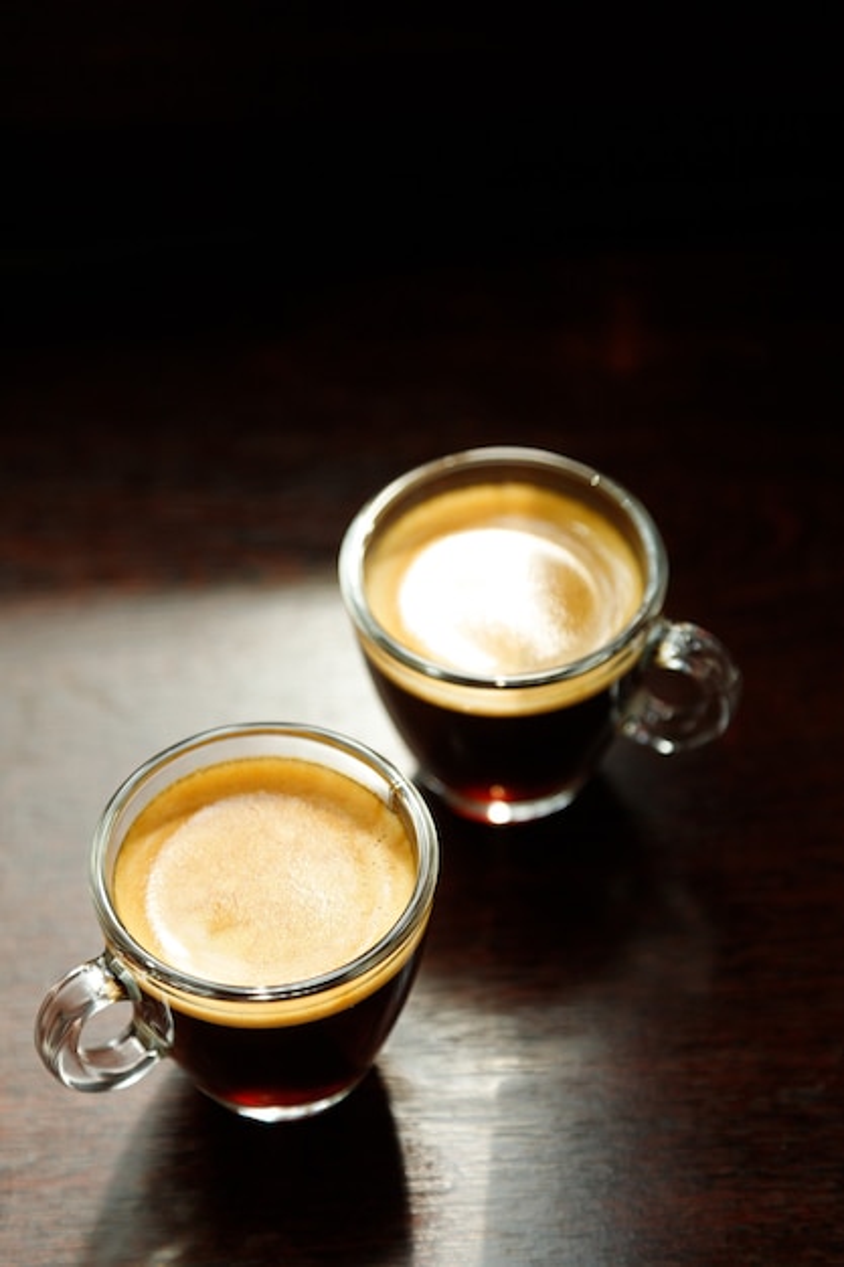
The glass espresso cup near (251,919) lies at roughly 49 cm from the camera.
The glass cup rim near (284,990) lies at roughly 47 cm from the camera.
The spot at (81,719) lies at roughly 60 cm from the camera.
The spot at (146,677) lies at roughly 61 cm from the camera.
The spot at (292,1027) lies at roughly 48 cm from the camera.
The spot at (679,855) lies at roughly 57 cm from the camera.
